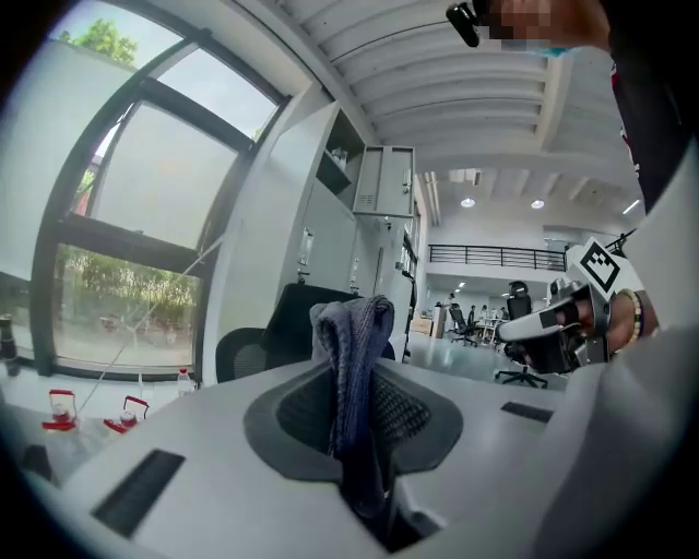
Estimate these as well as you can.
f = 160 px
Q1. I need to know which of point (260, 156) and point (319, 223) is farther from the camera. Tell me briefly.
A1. Point (260, 156), I'd say.

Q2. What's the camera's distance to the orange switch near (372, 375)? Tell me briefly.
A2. I'd need a view that shows the orange switch, and this one doesn't.

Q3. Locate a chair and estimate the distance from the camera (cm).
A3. (286, 318), 34.3 cm

